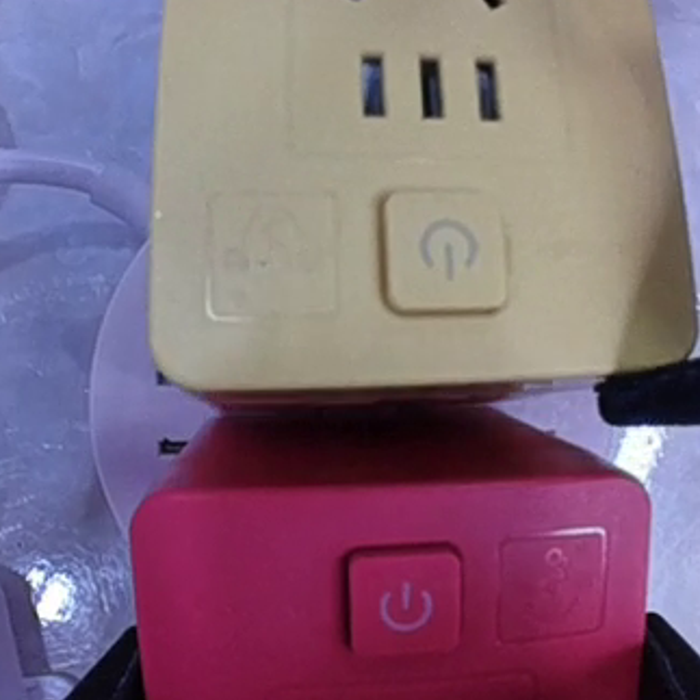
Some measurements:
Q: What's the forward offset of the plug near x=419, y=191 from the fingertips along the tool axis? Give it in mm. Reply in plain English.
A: Looking down the gripper's axis, the fingertips are behind the plug near x=419, y=191 by 11 mm.
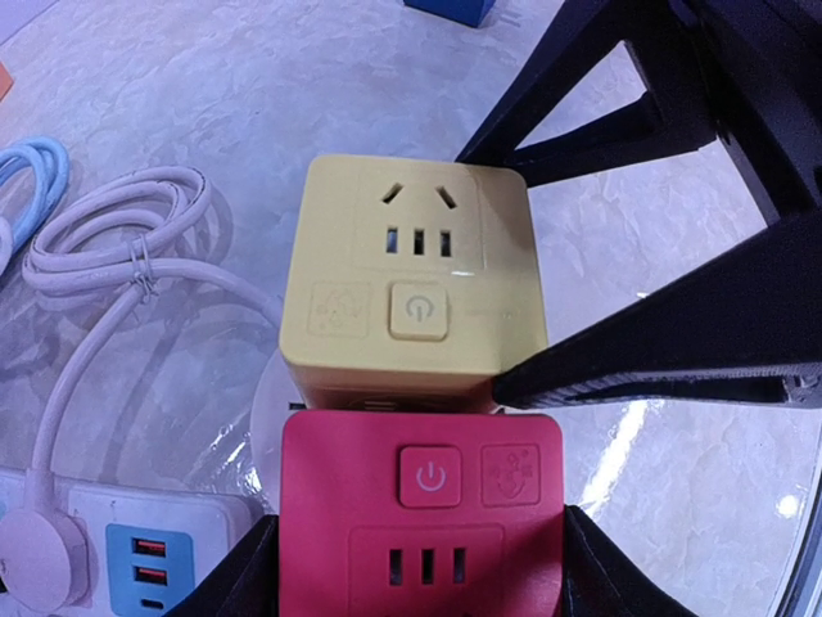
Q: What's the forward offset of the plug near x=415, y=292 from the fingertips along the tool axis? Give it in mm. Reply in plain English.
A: Looking down the gripper's axis, the fingertips are behind the plug near x=415, y=292 by 28 mm.
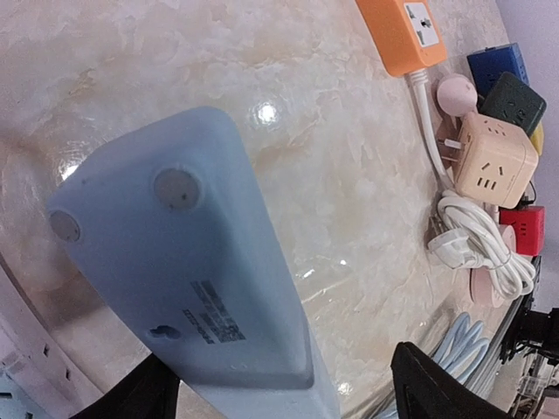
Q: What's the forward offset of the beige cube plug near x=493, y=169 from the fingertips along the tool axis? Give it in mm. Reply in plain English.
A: Looking down the gripper's axis, the fingertips are behind the beige cube plug near x=493, y=169 by 121 mm.
